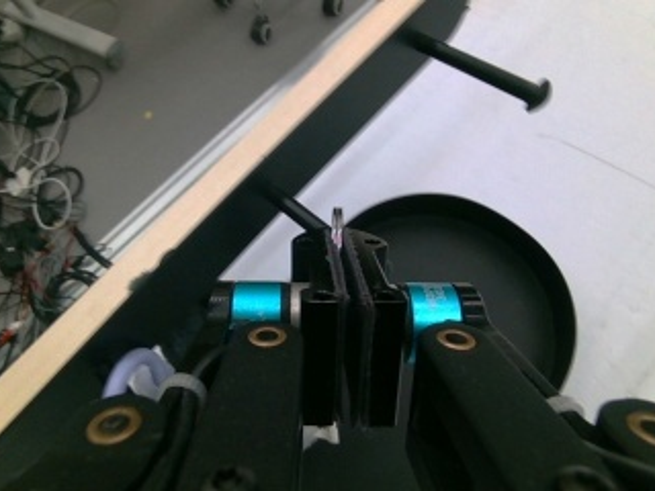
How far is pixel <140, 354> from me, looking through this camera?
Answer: 4.4 in
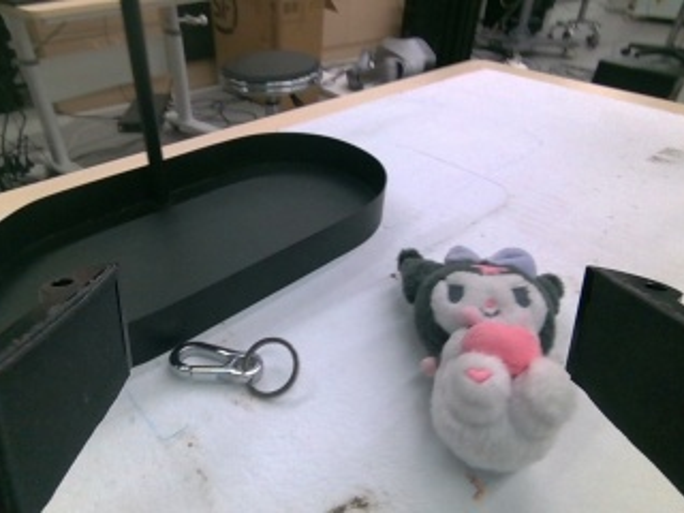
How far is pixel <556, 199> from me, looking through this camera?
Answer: 15.7 in
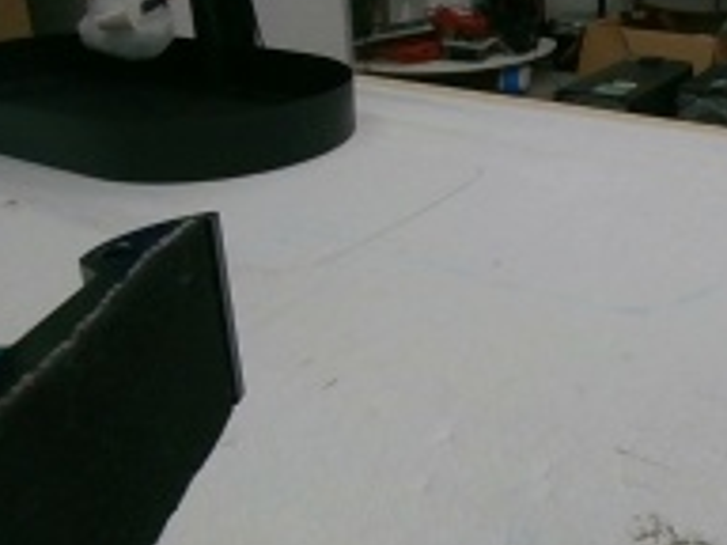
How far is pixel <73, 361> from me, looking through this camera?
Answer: 2.7 in
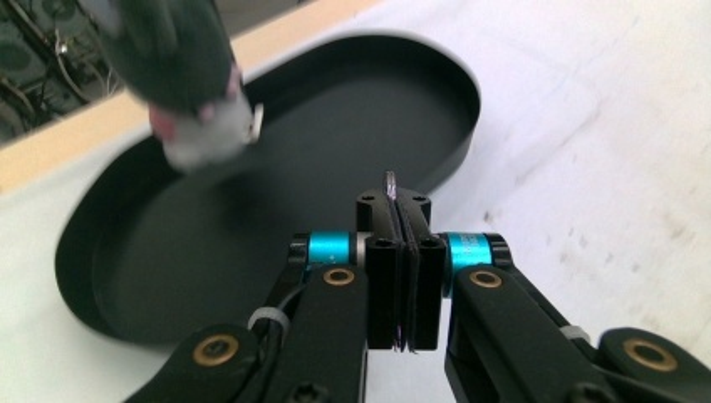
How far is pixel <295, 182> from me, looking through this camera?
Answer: 10.3 in
